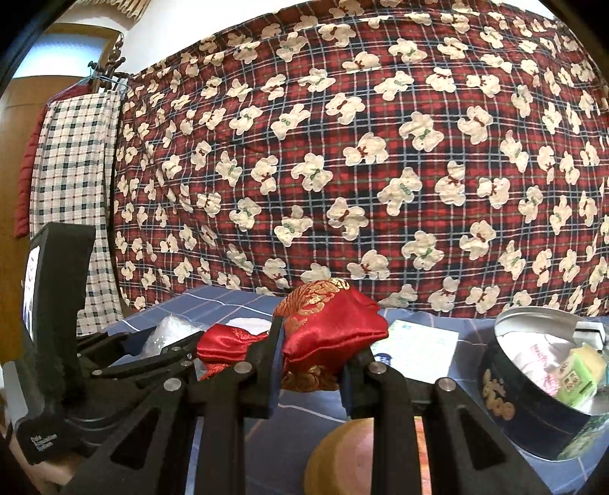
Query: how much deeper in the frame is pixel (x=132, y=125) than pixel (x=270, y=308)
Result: 14.2 cm
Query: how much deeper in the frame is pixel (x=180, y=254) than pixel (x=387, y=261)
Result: 22.4 cm
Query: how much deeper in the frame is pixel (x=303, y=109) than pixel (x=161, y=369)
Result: 27.2 cm
